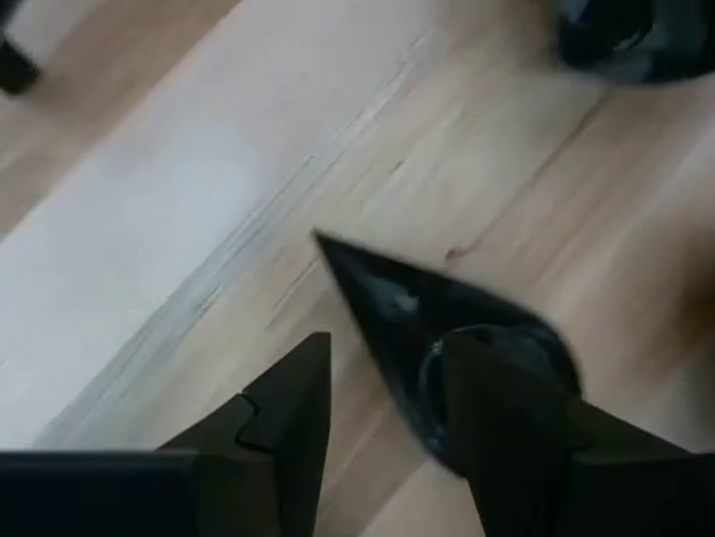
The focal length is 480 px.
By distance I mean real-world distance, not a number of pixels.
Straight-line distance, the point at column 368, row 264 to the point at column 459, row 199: 45 mm.
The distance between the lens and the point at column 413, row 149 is 144 mm.
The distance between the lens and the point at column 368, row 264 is 117 mm.
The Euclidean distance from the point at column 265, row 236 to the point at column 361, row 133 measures 41 mm.
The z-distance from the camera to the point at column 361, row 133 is 142 mm.
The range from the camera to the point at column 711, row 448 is 157 mm.
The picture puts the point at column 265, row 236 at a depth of 138 mm.
